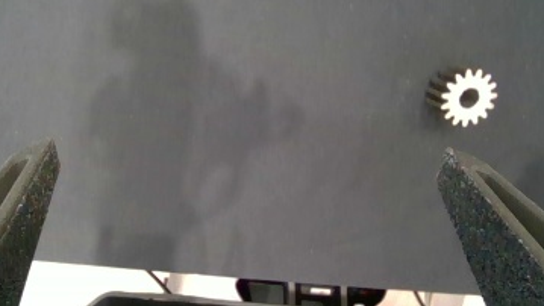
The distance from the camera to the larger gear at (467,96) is 15.3 inches.
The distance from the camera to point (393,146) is 16.0 inches.
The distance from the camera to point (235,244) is 16.0 inches.
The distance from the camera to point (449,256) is 17.6 inches.
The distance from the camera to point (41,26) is 13.0 inches.
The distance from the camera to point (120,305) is 17.4 inches.
